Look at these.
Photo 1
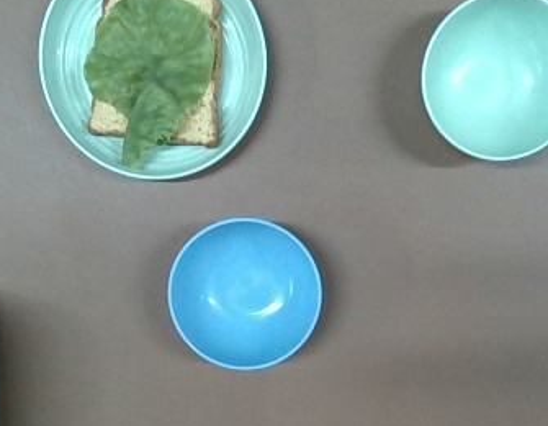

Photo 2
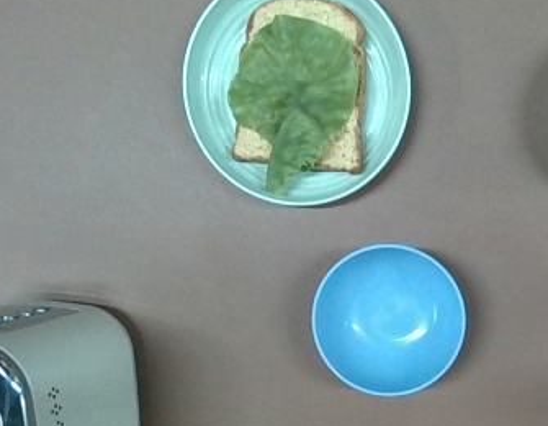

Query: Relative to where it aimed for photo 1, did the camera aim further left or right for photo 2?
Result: Left
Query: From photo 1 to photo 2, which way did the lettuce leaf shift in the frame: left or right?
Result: Right
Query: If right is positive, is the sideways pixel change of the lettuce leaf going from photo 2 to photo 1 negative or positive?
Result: Negative
